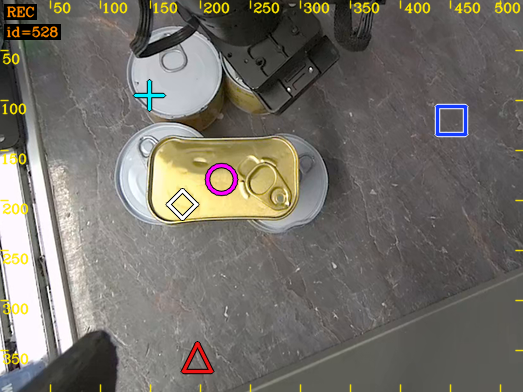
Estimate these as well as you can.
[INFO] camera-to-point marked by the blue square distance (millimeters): 430
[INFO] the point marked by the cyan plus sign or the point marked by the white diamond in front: point marked by the white diamond
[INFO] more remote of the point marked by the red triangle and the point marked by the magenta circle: point marked by the red triangle
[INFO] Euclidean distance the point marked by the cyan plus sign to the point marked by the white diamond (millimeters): 107
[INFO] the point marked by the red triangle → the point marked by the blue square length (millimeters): 324
